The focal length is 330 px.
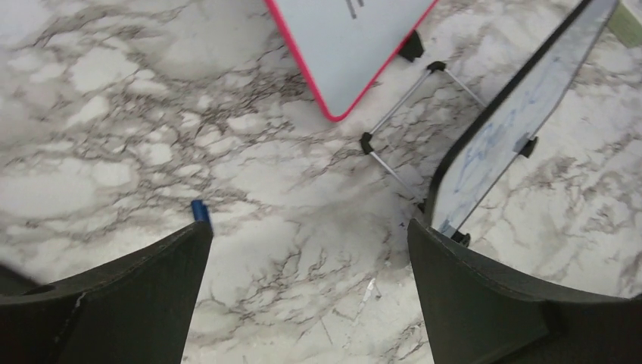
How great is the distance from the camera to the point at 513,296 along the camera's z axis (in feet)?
0.220

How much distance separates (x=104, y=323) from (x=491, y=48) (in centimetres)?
51.0

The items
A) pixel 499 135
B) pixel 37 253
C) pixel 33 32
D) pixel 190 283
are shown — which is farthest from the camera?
pixel 33 32

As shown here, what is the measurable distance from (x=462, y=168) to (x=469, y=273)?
0.433 feet

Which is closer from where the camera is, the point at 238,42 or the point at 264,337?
the point at 264,337

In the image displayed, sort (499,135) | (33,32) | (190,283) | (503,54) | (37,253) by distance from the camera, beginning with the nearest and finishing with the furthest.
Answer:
1. (190,283)
2. (499,135)
3. (37,253)
4. (33,32)
5. (503,54)

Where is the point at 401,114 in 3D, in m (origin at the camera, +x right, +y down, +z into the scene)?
(0.093, -0.084, 0.392)

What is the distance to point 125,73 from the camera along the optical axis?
31.6cm

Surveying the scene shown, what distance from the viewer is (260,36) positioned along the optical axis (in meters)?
0.358

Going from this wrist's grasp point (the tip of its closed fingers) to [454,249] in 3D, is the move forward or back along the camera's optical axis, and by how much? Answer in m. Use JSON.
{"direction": "back", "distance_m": 0.044}

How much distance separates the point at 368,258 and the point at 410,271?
0.053 m

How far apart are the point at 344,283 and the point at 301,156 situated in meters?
0.142

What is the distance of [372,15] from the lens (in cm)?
31.5

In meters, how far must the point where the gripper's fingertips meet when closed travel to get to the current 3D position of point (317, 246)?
0.198

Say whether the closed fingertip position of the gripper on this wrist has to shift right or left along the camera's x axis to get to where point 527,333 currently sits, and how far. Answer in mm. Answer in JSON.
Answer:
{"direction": "right", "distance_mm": 46}

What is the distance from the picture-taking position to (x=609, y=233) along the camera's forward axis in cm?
45.3

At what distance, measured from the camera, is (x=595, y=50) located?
0.496 meters

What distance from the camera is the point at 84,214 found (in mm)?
291

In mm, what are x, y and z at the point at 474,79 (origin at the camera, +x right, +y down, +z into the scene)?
(197, -139, 427)

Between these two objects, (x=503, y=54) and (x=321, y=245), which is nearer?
(x=321, y=245)

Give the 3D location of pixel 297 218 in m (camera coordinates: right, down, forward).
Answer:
(-0.028, 0.034, 0.341)

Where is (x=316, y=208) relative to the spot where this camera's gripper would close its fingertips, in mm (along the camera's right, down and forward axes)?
(-1, 5, 199)

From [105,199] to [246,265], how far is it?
0.142 metres

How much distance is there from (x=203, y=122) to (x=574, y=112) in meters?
0.504

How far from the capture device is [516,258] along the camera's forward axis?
16.00 inches

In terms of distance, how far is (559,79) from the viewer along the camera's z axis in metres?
0.297

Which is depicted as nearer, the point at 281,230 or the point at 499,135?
the point at 499,135
